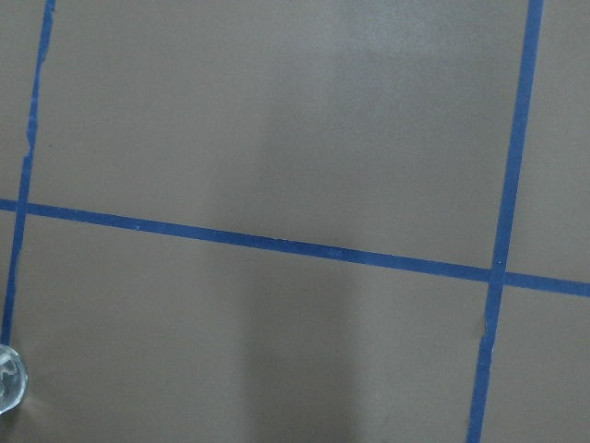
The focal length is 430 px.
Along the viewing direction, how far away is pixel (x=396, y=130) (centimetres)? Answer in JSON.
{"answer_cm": 32.7}
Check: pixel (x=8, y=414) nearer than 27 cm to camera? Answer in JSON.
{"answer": false}
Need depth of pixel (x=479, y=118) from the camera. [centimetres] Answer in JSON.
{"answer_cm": 31.7}
